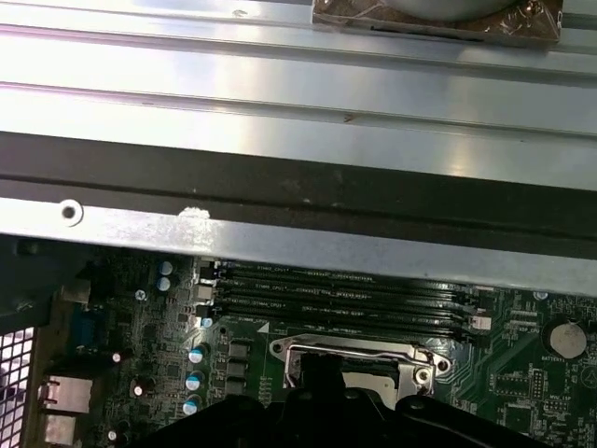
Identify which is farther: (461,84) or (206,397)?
(461,84)

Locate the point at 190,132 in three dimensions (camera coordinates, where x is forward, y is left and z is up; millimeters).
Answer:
(246, 70, 64)

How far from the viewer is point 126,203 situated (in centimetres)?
6.6

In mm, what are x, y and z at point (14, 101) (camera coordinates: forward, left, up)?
(246, 190, 85)

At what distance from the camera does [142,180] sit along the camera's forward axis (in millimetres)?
65

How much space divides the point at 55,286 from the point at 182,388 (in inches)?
3.72

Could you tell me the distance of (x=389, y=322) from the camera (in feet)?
0.688

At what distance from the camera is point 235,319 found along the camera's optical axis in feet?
0.697

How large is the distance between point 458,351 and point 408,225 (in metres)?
0.176

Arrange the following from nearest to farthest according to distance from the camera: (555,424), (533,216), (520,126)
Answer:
(533,216), (555,424), (520,126)

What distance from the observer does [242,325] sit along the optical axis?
0.696ft

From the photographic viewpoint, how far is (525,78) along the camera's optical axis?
0.806 feet

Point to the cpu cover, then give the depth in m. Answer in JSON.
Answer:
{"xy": [354, 352], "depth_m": 0.207}

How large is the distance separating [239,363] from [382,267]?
0.533 ft

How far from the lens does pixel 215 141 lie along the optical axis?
0.806 ft

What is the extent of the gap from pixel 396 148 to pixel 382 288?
9.5cm

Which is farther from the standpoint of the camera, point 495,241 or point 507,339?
point 507,339

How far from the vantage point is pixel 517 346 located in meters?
0.209
